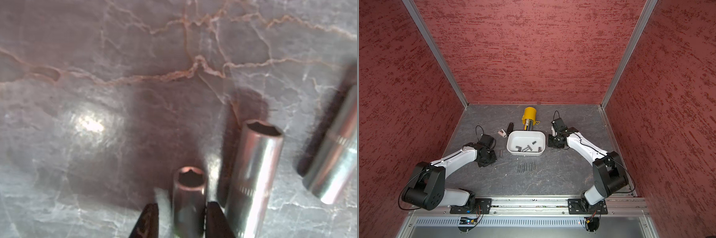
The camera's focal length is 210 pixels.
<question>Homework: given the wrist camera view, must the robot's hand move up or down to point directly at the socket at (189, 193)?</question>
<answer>In image space, the end effector points at the socket at (189, 193) after moving up.</answer>
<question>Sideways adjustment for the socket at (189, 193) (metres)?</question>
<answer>The arm's lateral step to align the jaws with the socket at (189, 193) is 0.003 m right.</answer>
